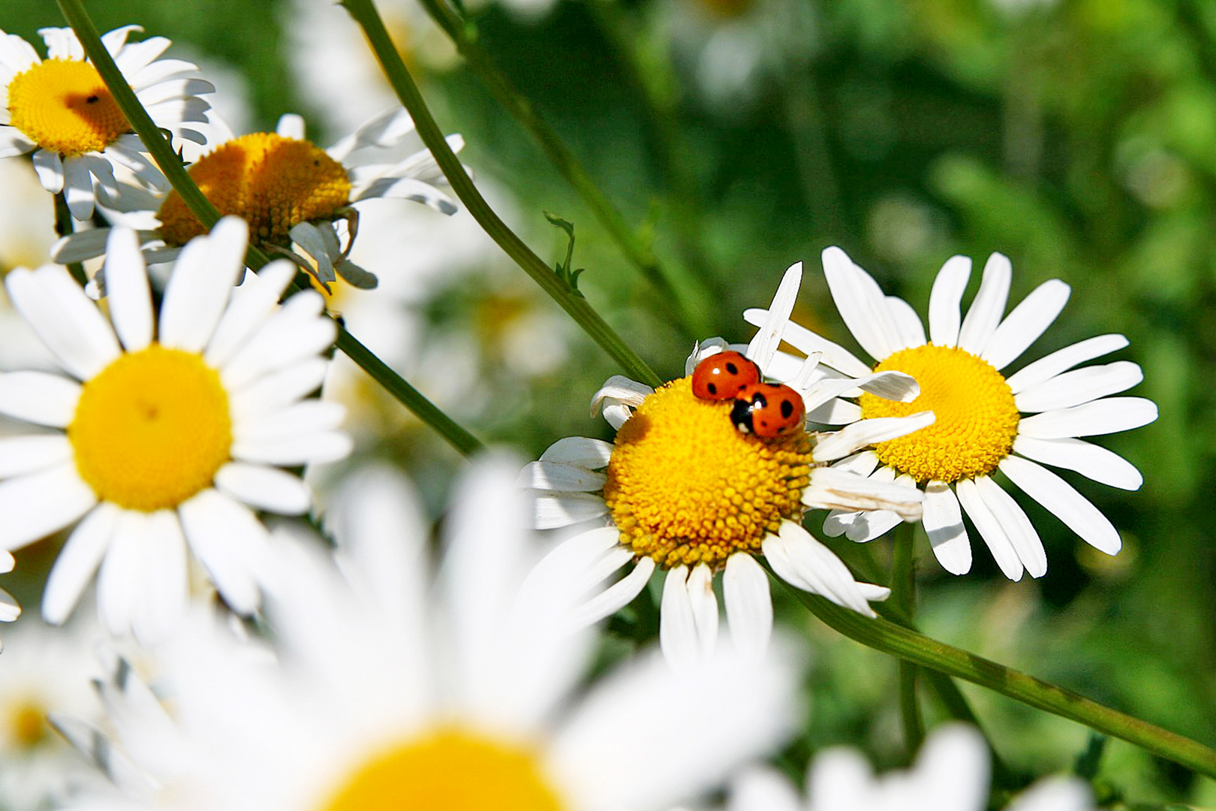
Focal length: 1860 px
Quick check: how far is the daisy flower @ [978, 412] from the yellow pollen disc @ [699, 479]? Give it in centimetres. 2.8
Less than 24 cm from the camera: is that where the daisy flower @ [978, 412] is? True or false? True.
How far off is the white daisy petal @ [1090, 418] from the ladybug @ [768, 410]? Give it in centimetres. 3.5
